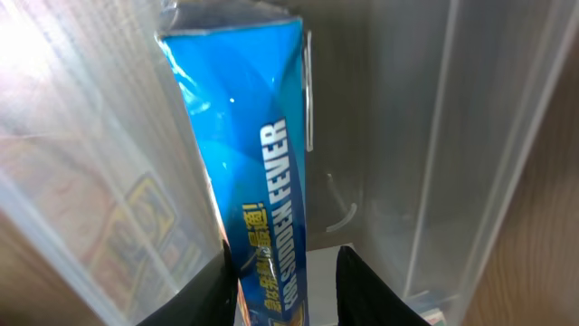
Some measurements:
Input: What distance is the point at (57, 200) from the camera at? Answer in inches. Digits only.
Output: 7.4
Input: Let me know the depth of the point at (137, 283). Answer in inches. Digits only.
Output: 9.4
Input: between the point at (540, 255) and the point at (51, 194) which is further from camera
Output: point at (540, 255)
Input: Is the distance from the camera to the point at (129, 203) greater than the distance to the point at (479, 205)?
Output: no
